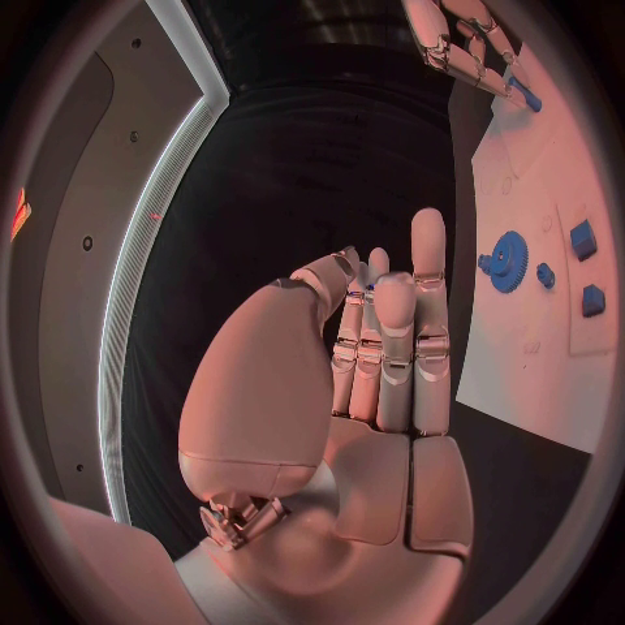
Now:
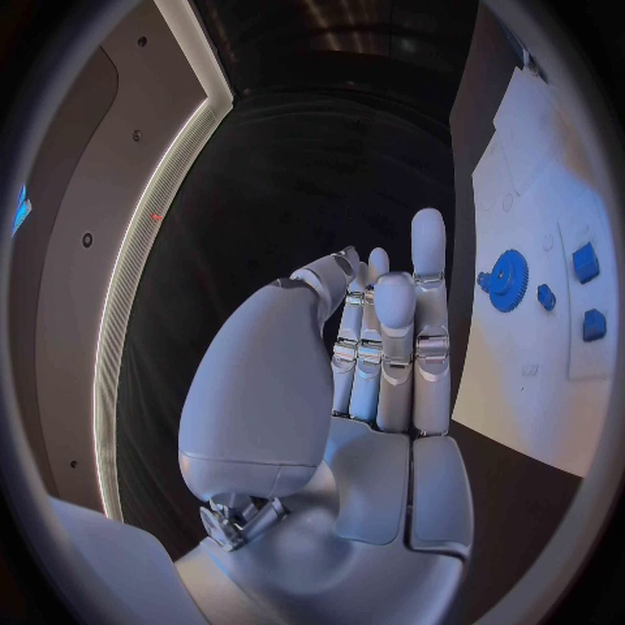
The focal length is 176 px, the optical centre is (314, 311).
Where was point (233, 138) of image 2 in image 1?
[231, 136]
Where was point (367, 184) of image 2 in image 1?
[367, 177]
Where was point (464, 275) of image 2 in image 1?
[465, 258]
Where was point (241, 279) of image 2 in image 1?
[243, 275]
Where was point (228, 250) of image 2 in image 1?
[229, 247]
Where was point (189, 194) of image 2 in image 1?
[188, 193]
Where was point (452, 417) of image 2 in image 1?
[455, 402]
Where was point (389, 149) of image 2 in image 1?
[388, 142]
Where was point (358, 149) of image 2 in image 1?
[357, 142]
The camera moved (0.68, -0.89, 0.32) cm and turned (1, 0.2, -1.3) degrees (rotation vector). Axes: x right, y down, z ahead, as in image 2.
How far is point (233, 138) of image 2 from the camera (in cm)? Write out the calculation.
In image 1: (231, 136)
Lens distortion: too large to triangulate
Depth by eye ≈ 90.1 cm
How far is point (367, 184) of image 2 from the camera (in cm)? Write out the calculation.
In image 1: (367, 177)
Lens distortion: too large to triangulate
Depth by eye ≈ 63.7 cm
